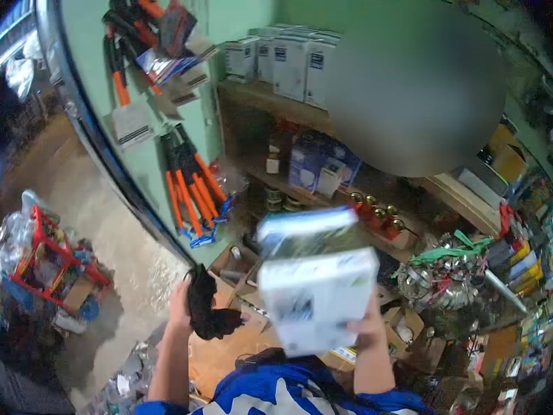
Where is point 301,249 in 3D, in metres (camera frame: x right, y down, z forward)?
(0.028, 0.047, 0.236)

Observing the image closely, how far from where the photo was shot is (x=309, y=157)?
70.9 centimetres

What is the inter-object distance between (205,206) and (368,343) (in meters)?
0.762

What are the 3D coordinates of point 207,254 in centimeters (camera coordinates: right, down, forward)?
(-36.9, 25.0, 107.8)

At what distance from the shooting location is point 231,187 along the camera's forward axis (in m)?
0.991

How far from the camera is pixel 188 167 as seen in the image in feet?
2.157

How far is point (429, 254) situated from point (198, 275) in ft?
2.184

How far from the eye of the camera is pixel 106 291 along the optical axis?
1299 millimetres

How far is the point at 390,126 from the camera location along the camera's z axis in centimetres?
51.4

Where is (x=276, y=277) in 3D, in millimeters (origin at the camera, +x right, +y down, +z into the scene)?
(0, 72, 211)

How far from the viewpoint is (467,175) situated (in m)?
0.404

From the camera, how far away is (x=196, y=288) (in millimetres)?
370

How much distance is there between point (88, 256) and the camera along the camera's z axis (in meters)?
1.326

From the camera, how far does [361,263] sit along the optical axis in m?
0.206

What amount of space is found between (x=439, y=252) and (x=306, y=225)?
0.532 metres
